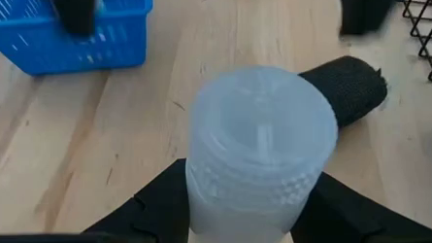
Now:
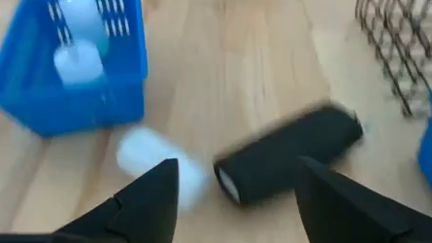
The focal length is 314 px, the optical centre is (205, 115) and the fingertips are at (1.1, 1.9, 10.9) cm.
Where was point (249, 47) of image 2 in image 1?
out of view
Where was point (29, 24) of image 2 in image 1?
out of view
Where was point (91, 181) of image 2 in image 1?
[85, 125]
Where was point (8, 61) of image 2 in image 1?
out of view
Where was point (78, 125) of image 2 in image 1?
[70, 64]
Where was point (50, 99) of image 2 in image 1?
[38, 30]
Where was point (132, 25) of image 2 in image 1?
out of view
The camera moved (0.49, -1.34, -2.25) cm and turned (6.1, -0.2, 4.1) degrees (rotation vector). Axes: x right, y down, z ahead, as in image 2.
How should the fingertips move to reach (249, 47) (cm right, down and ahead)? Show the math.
In image 1: out of view, so can't triangulate
Depth by eye ≈ 33.1 cm
Right of the camera = (x - centre x) × depth / focal length = (249 - 205) × 33.1 / 314 = 4.6 cm
Down from the camera = (y - centre y) × depth / focal length = (47 - 115) × 33.1 / 314 = -7.2 cm
From the fingertips = (right, down, depth) - fingertips = (4.6, -7.2, 33.1) - (1.1, 1.9, 10.9) = (3.5, -9.1, 22.2) cm
Would closing now pinch that exact spot? no
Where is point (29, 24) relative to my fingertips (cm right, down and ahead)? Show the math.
In image 1: out of view, so can't triangulate
Depth by eye ≈ 28.7 cm
Right of the camera ≈ -16.3 cm
Down from the camera ≈ -8.4 cm
From the fingertips = (right, down, depth) - fingertips = (-16.3, -8.4, 28.7) - (1.1, 1.9, 10.9) = (-17.4, -10.3, 17.8) cm
Would closing now pinch that exact spot? no
